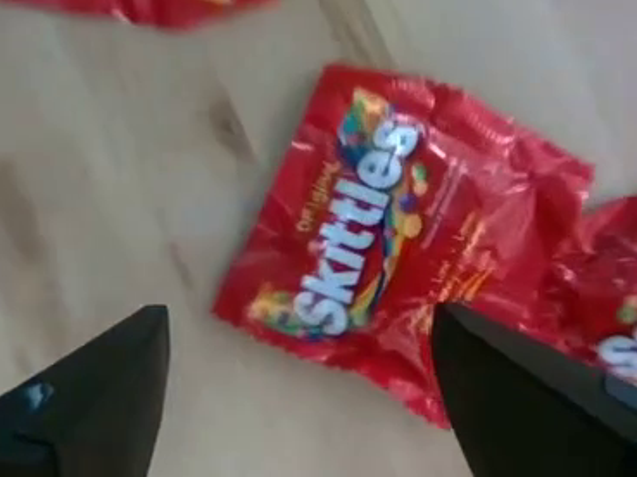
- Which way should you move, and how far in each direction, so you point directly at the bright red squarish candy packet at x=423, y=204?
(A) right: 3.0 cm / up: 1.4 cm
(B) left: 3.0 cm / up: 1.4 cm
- A
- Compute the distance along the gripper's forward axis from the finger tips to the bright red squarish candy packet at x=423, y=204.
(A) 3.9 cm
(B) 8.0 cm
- A
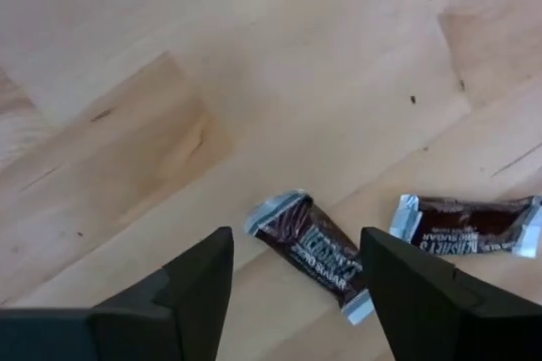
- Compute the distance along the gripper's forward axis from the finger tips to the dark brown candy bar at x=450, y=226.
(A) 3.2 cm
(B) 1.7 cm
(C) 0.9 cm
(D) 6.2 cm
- A
